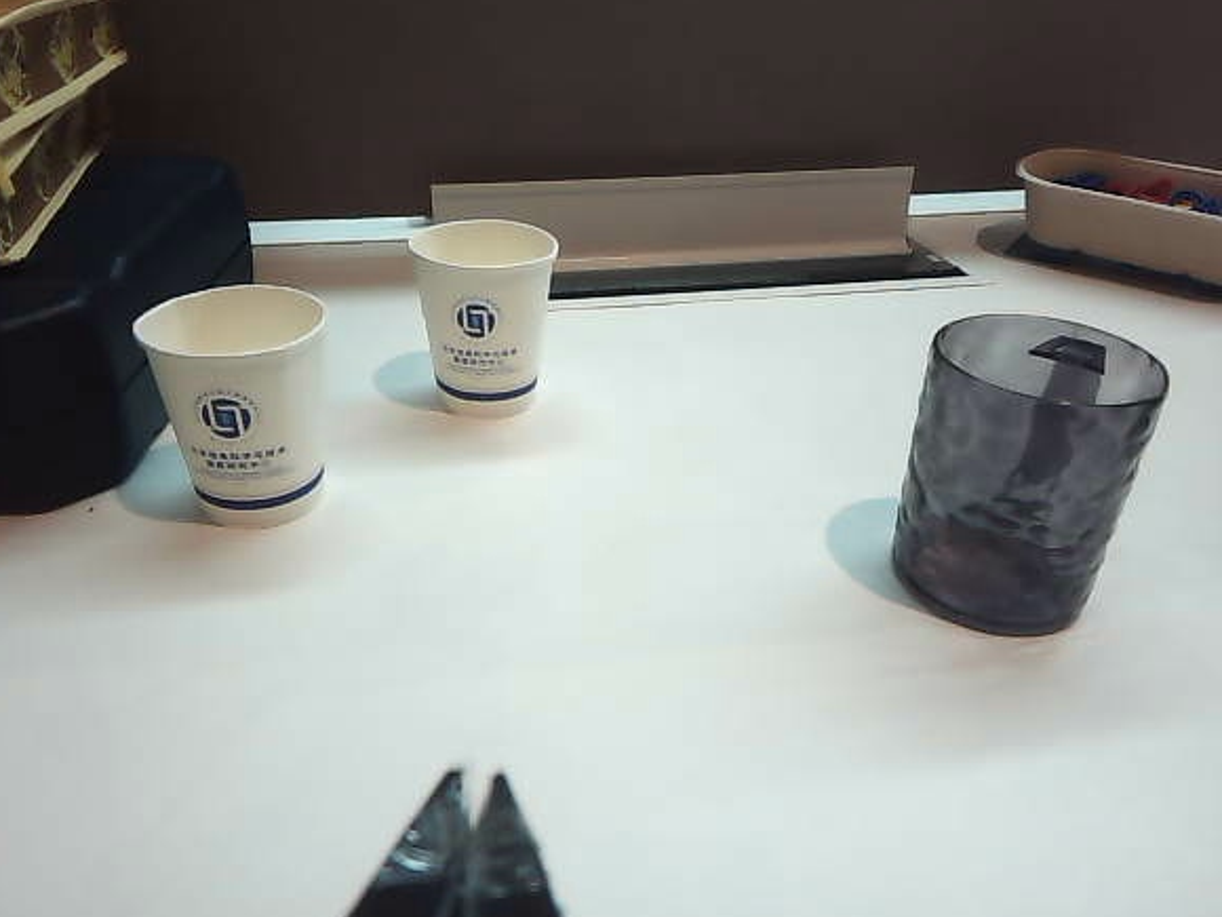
[request] Suppose a robot drags the dark case at (22, 321) a little to the left. Relative to the image, is that away from the centre or toward the centre?
[reply] away from the centre
[request] Right or left: which direction should I push the dark case at (22, 321) to widen its gap from the photo's centre line?
[reply] left
